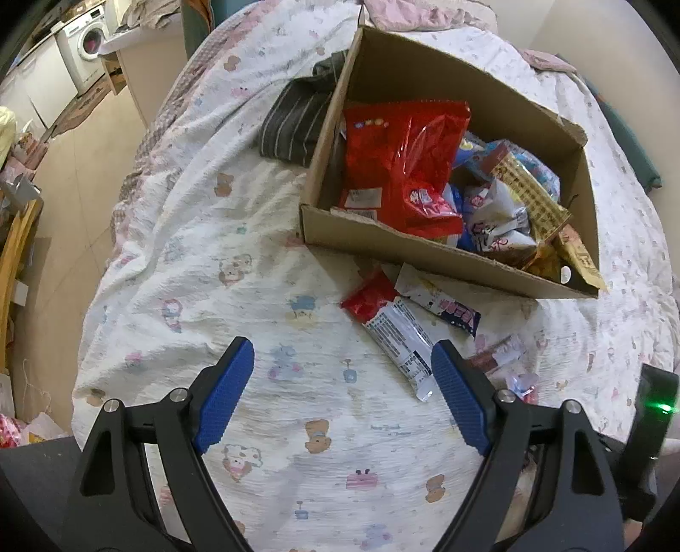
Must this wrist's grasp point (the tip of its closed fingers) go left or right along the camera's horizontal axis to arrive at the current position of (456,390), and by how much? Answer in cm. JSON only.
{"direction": "right", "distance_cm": 4.2}

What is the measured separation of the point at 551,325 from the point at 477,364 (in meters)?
0.132

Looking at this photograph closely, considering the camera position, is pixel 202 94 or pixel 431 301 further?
pixel 202 94

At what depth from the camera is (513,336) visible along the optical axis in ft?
0.720

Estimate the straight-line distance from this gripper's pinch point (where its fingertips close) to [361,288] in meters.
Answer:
0.075

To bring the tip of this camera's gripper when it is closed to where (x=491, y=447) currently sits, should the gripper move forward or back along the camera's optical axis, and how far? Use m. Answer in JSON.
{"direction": "back", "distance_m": 0.080}

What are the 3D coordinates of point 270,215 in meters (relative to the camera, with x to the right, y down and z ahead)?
(-0.063, -0.050, 0.223)

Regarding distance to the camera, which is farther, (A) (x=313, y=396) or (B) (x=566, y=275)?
(B) (x=566, y=275)

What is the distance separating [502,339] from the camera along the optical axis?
0.217m

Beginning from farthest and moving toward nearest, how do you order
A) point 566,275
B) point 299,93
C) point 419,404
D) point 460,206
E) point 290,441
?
point 566,275 > point 299,93 > point 460,206 > point 419,404 > point 290,441

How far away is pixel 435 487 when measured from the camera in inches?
6.04

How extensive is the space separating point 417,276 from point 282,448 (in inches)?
6.70

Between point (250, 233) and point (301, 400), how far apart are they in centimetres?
13.8

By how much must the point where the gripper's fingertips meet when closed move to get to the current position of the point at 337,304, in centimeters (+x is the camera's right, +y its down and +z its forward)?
(-0.3, -1.1, 6.8)

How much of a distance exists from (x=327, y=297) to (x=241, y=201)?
12.4 centimetres

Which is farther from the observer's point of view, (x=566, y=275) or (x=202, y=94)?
(x=566, y=275)

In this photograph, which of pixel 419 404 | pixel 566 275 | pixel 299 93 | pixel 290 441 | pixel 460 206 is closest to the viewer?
pixel 290 441

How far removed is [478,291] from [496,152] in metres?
0.134

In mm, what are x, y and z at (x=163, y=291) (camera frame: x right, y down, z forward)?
(-150, 16, 183)

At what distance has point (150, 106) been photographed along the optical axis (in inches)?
21.38

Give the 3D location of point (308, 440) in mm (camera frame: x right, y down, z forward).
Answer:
(-24, 121, 159)

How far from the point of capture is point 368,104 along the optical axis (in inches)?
9.81

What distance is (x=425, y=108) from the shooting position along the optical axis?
162mm

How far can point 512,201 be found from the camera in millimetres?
168

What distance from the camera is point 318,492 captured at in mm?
143

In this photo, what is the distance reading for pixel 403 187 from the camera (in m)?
0.167

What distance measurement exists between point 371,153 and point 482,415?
17.8 cm
